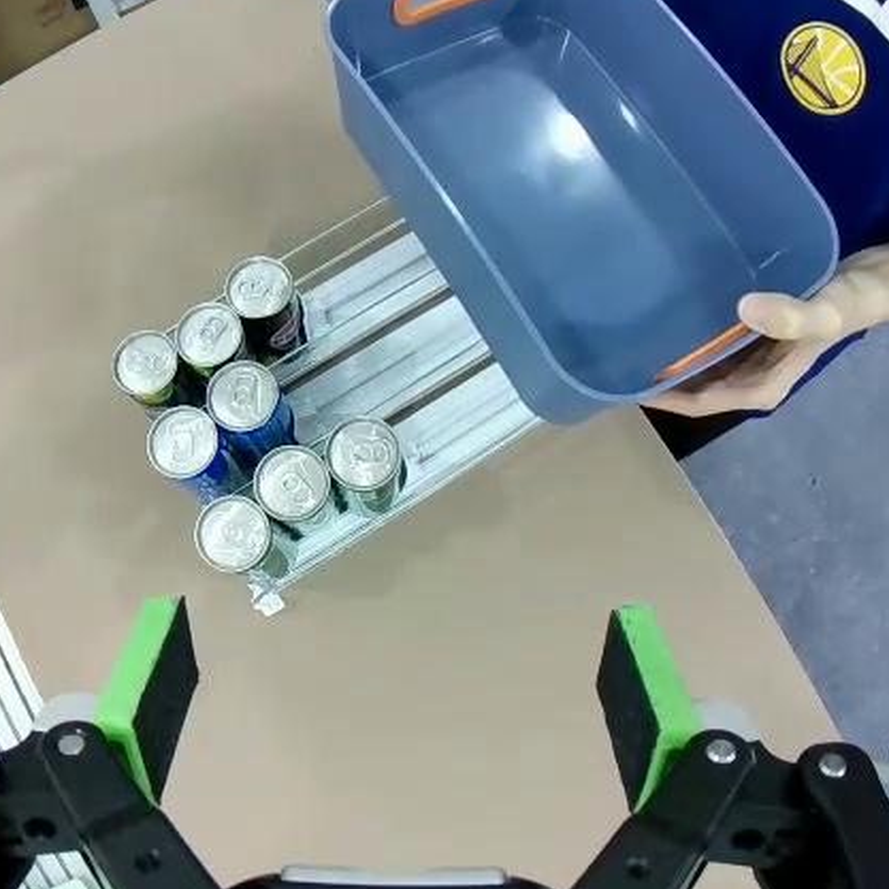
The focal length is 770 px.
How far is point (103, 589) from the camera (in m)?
0.638
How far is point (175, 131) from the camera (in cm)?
76.4
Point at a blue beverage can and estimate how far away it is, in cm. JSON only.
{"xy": [248, 403], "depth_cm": 53.1}
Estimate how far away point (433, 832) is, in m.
0.574
